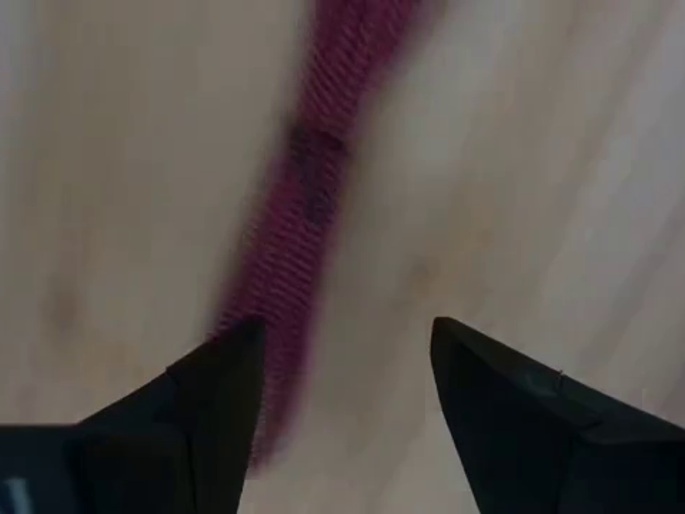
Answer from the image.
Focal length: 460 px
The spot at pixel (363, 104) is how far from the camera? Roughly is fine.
12 cm
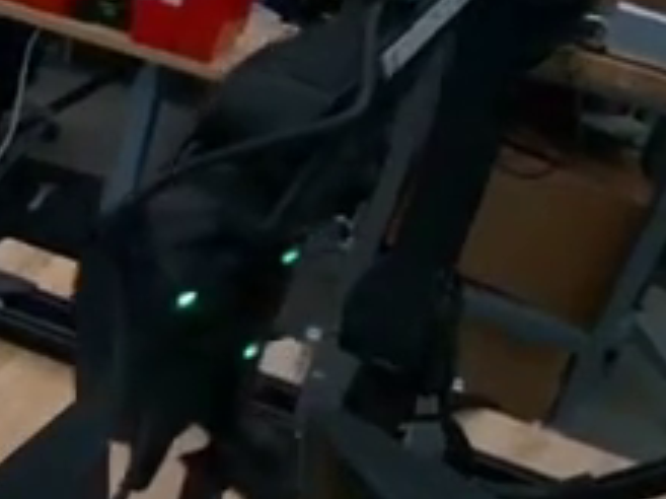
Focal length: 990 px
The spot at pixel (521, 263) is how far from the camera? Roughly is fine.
241 cm
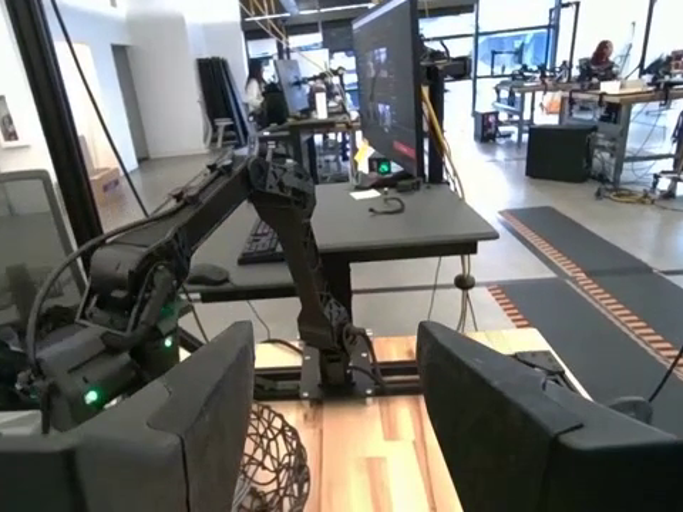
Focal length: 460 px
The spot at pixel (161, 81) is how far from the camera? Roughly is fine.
552 cm
